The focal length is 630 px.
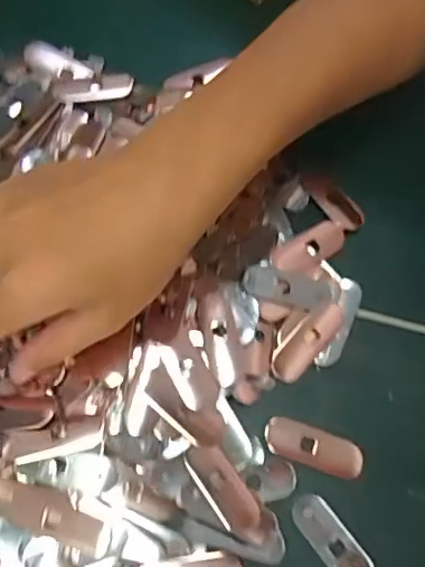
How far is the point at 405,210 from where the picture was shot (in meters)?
0.424

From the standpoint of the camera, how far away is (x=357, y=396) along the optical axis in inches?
13.15

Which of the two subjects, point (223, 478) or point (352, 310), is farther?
point (352, 310)

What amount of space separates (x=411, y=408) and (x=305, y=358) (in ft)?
0.201

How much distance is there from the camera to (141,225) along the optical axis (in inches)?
10.59

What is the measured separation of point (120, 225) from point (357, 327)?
0.153 metres

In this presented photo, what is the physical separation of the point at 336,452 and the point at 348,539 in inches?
1.68

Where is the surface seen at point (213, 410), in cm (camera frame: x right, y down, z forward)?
(0.0, 6.5, 31.3)

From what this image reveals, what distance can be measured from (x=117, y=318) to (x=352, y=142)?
21.3cm

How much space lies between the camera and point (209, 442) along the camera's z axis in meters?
0.311

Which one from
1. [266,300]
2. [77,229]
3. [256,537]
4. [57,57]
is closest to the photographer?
[77,229]

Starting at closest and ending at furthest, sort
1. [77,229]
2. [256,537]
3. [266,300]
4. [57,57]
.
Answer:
[77,229] → [256,537] → [266,300] → [57,57]

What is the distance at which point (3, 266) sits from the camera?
0.258m

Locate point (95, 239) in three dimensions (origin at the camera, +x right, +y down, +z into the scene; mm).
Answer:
(-49, -17, 263)

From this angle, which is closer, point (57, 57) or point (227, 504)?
point (227, 504)

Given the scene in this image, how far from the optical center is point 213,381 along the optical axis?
1.038 ft

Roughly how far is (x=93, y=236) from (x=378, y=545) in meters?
0.200

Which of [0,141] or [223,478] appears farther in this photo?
[0,141]

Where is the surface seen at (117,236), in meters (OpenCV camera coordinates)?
(-0.040, -0.019, 0.266)

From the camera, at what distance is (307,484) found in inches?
12.15

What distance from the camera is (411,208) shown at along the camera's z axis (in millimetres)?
423

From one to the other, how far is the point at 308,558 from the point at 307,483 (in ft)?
0.117

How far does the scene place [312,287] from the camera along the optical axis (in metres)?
0.348
